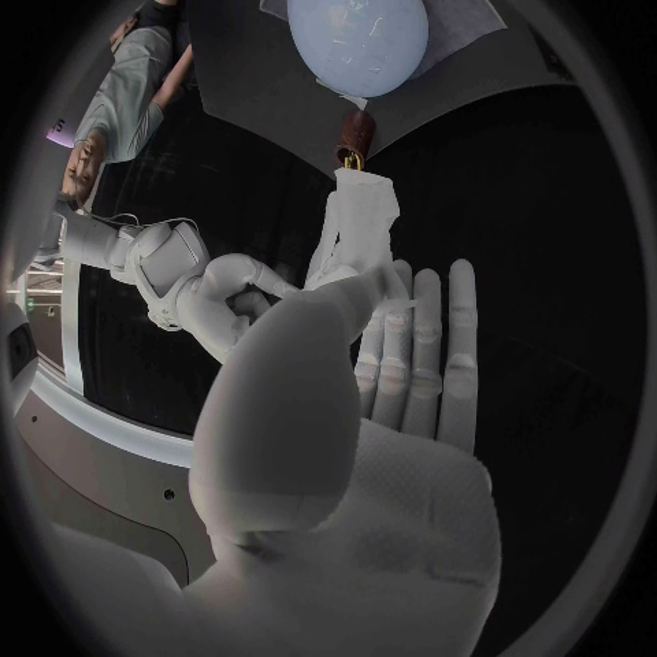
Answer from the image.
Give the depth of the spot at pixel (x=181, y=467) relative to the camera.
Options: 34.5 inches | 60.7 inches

34.5 inches

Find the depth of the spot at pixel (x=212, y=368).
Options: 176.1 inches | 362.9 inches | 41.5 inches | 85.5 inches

41.5 inches

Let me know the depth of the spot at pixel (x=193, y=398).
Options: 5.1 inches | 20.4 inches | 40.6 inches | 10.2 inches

40.6 inches

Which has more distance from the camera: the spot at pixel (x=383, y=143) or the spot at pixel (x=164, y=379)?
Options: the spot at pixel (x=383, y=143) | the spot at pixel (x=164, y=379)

the spot at pixel (x=164, y=379)

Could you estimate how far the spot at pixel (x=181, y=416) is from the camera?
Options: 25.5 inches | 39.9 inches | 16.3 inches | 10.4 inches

39.9 inches

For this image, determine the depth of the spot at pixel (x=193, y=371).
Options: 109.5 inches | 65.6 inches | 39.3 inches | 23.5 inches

39.3 inches

